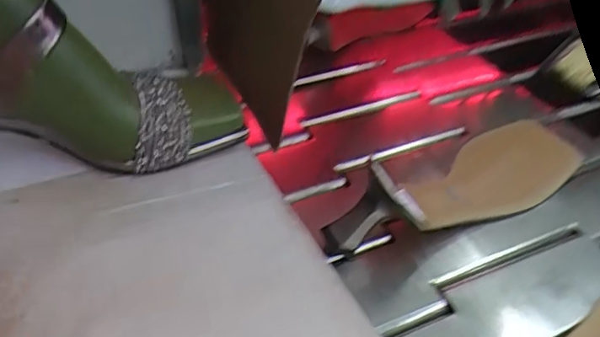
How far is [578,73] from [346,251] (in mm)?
330

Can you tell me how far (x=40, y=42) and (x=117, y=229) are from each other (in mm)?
110

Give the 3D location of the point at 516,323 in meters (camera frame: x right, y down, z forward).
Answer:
(0.134, 0.095, 0.358)

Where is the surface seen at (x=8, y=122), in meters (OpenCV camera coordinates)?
(-0.171, -0.027, 0.339)

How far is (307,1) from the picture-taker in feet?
1.07

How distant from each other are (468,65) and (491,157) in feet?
0.61

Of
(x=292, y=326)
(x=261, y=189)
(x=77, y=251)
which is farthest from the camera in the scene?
(x=261, y=189)

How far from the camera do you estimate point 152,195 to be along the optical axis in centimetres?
35.7

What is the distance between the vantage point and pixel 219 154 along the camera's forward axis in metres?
0.38

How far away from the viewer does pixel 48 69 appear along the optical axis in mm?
332

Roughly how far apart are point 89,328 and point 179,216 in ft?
0.28

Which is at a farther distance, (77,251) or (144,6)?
(144,6)

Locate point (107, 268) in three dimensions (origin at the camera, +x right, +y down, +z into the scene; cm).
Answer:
(-10.4, 5.4, 31.3)

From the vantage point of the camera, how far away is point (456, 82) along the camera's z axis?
2.052ft

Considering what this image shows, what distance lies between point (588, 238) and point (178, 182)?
0.29m

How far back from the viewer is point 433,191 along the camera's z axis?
1.390 feet

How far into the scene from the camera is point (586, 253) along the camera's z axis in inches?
15.99

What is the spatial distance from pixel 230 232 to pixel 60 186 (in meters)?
0.12

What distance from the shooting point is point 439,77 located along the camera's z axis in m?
0.61

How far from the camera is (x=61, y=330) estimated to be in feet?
0.93

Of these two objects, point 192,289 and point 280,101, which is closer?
point 192,289

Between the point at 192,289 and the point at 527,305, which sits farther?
the point at 527,305

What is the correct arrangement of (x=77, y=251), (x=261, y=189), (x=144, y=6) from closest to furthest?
(x=77, y=251)
(x=261, y=189)
(x=144, y=6)
